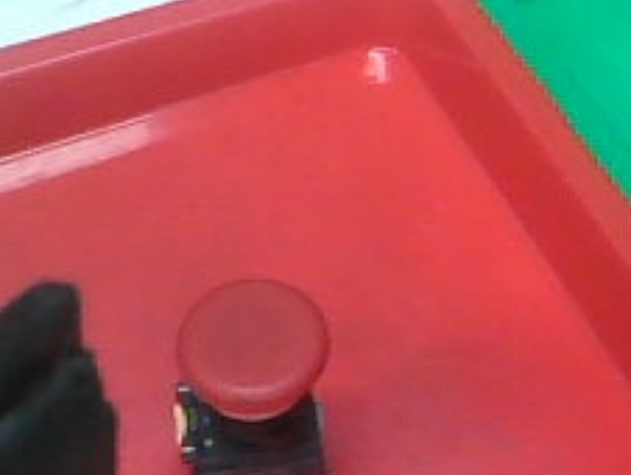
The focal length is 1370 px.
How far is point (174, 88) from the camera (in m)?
0.49
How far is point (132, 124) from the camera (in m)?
0.49
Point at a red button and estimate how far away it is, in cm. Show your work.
Position in the image: (252, 350)
Edges: (202, 398), (307, 293)
Span in pixels = sqrt((307 - 202)**2 + (398 - 293)**2) = 148 px
Actual span ~ 3.7 cm
Depth = focal length * actual span / span in pixels = 1370 * 3.7 / 148 = 34.2 cm
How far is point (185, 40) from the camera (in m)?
0.49
